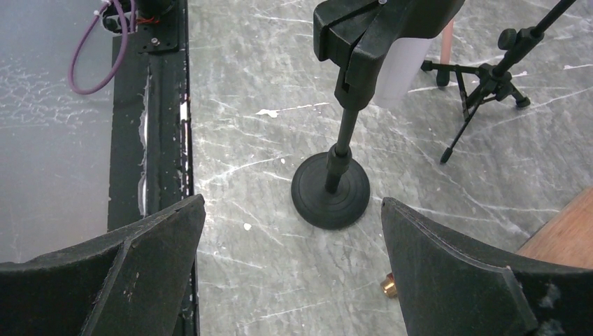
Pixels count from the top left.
The 3D distance between the spot at (546, 243) and the spot at (458, 255) comes to 42.6 centimetres.
Of the spot at (449, 85) and the spot at (458, 255), the one farther from the camera is the spot at (449, 85).
The straight-line distance between the spot at (449, 85) and the spot at (49, 214) is 63.1 centimetres.
Relative to the camera, the spot at (241, 289) sits at a depth of 39.4 centimetres.
